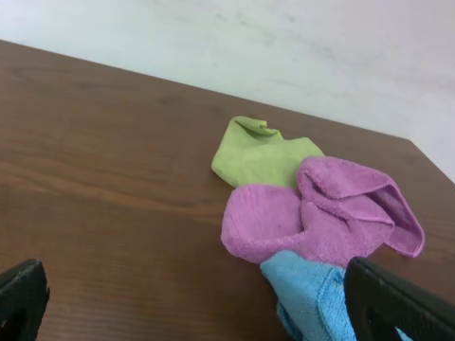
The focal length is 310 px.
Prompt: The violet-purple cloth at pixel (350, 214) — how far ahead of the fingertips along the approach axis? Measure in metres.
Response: 0.210 metres

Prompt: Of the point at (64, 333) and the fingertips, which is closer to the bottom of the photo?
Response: the point at (64, 333)

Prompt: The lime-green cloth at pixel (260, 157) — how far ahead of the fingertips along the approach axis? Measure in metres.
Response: 0.299 metres

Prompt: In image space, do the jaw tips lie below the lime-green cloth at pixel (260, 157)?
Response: yes

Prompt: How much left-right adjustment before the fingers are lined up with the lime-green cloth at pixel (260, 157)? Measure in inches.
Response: 3.5 inches to the right

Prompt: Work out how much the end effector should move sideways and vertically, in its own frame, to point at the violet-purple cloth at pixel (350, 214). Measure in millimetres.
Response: 171 millimetres to the right / 111 millimetres down

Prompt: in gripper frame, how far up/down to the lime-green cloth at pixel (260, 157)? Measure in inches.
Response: 3.2 inches down

